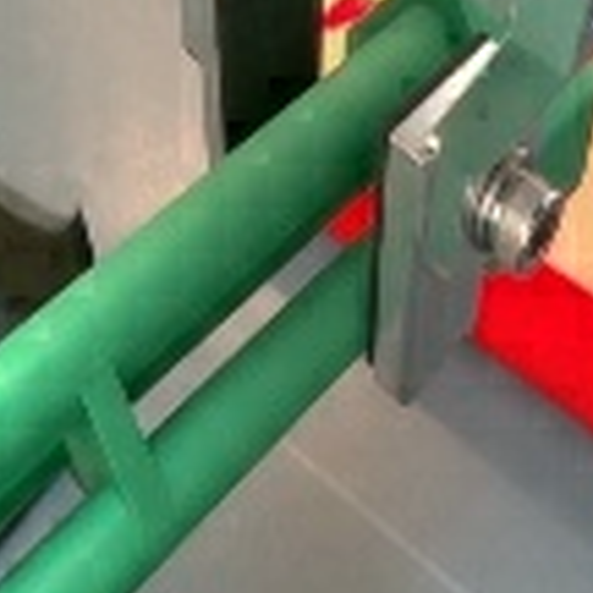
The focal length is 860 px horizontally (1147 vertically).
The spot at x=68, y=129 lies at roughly 17 inches from the camera.
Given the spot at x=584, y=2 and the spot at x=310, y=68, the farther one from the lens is the spot at x=310, y=68.
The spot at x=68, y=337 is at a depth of 4 inches.
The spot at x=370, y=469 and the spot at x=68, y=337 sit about 9 inches from each other.
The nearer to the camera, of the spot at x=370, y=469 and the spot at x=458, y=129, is the spot at x=458, y=129.
